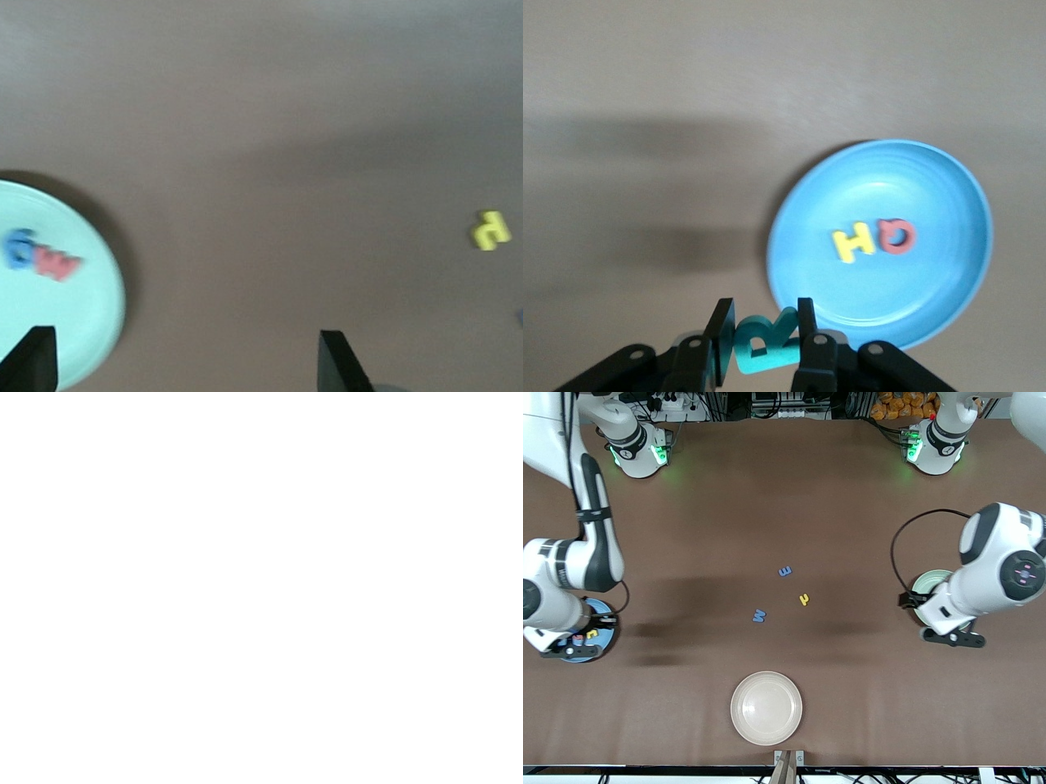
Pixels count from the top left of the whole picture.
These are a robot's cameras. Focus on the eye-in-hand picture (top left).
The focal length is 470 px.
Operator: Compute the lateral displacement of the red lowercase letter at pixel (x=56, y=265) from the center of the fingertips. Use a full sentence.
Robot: I need to move sideways to line up with the red lowercase letter at pixel (x=56, y=265), and the move is 12.3 cm left.
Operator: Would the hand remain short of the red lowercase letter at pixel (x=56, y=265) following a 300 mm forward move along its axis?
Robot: no
